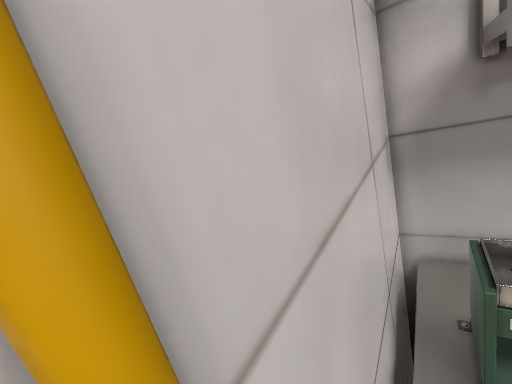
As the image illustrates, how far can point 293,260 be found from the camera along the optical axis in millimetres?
194

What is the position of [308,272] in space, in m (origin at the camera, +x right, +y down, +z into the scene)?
(0.048, 0.073, 0.215)

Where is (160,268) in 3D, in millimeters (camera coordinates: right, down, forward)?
(-40, 32, 100)

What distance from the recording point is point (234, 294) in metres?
0.135

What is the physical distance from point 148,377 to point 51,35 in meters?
0.104

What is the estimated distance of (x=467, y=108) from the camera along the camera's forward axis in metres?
0.594

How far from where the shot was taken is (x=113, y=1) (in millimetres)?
90

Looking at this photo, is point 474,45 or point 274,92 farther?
point 474,45

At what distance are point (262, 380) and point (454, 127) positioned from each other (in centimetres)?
75.2

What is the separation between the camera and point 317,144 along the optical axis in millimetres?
249

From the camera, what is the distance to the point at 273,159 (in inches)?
6.97

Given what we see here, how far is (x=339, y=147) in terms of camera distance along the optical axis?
0.311m

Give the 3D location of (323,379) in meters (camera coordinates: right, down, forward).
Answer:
(0.065, 0.181, 0.230)

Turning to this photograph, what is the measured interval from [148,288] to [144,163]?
5.0 cm

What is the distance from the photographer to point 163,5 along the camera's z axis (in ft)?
0.354

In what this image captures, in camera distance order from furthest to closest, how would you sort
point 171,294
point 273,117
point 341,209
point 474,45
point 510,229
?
point 510,229, point 474,45, point 341,209, point 273,117, point 171,294

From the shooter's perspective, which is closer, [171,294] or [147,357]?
[147,357]

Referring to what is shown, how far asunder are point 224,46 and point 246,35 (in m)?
0.029

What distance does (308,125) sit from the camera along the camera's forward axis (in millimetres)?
233

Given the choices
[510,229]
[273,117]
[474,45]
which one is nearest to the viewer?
[273,117]

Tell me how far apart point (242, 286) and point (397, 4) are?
2.568 ft

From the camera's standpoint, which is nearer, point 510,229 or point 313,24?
point 313,24

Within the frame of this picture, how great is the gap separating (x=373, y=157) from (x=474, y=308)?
0.356 meters
